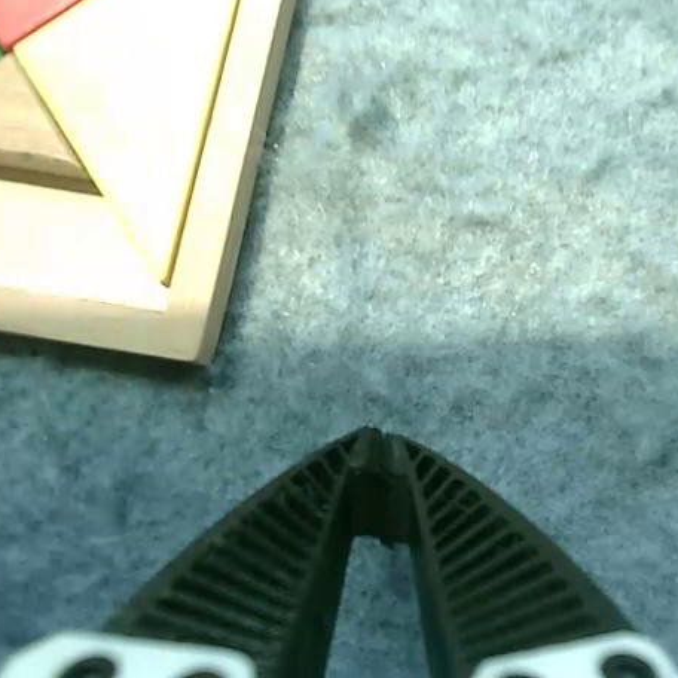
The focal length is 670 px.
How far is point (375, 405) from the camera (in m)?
0.141
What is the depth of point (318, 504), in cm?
10.5
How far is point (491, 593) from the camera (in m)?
0.087
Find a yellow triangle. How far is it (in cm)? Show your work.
Pixel: (122, 69)
Opposite edges: (33, 81), (205, 123)
Span in pixels = √((205 - 33)² + (123 - 81)²) = 177 px
Actual span ≈ 4.1 cm
Distance = focal length · actual span / span in pixels = 670 · 4.1 / 177 = 15.5 cm
